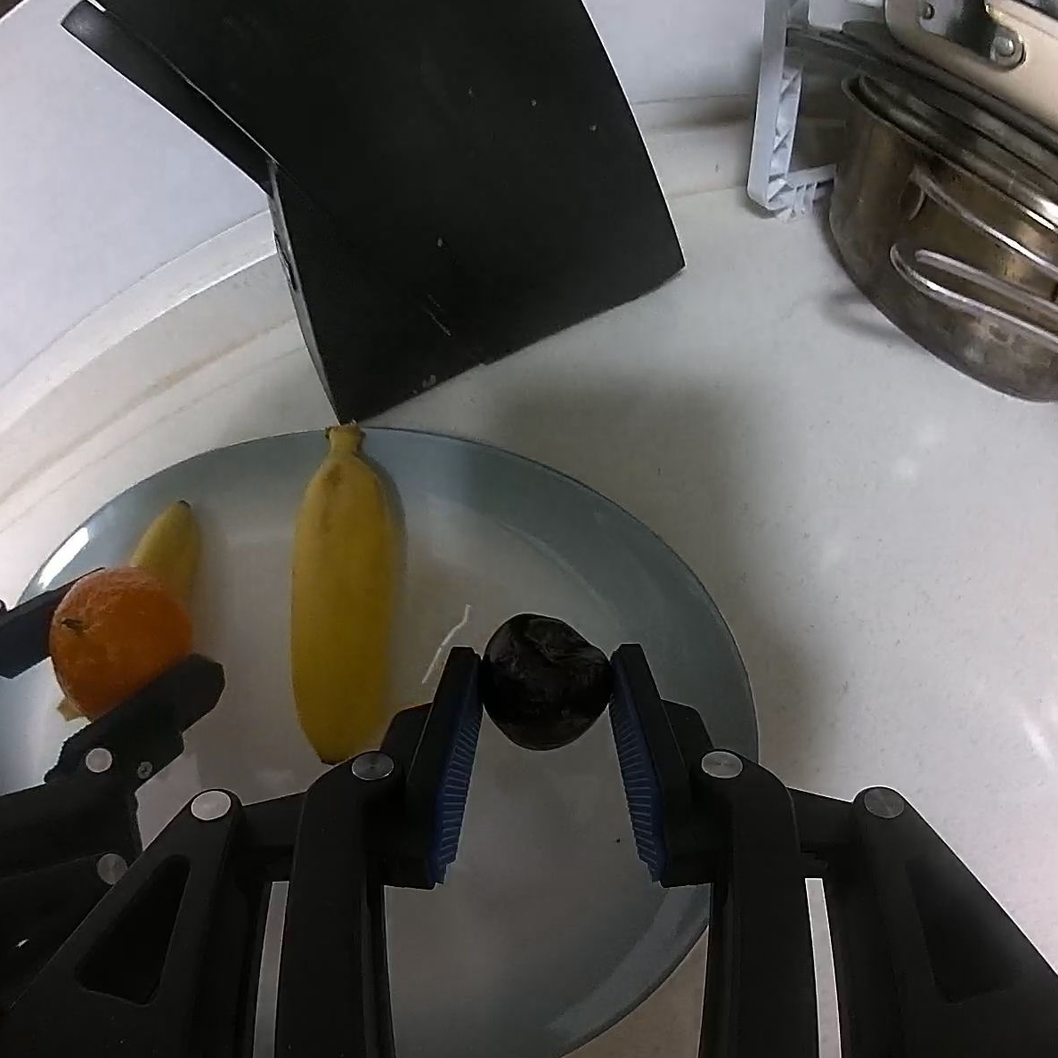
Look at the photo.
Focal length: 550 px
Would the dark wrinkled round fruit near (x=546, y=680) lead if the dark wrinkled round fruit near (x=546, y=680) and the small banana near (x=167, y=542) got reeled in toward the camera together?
Yes.

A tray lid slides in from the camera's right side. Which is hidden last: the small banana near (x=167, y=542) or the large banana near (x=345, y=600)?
The small banana.

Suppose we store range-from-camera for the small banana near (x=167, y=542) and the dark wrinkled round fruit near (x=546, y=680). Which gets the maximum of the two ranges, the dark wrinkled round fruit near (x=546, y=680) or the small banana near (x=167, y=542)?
The small banana.

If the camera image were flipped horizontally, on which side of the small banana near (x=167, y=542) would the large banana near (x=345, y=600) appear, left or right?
Left.

